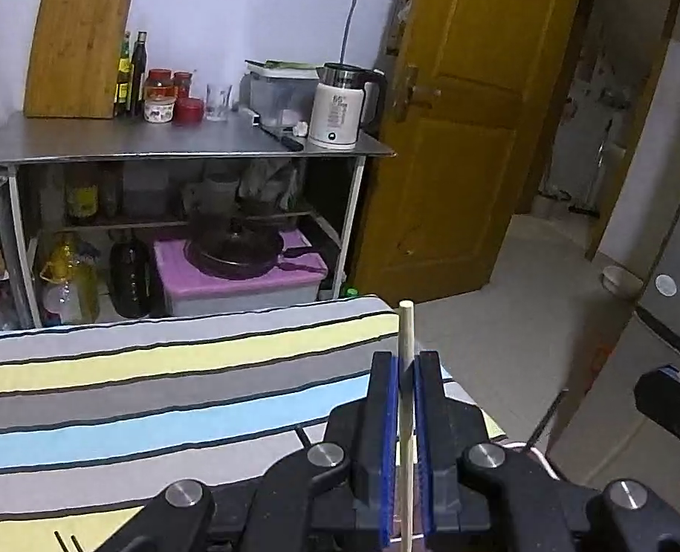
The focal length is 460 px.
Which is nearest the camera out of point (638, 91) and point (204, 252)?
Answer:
Point (204, 252).
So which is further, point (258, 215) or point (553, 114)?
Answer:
Point (553, 114).
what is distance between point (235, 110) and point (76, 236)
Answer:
Approx. 0.71 metres.
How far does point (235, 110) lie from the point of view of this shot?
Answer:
Approx. 1.50 metres.
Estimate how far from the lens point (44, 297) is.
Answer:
Approx. 1.20 metres.
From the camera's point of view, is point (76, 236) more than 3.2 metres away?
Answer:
No.
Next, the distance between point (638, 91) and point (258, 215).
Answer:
Approx. 3.36 metres.
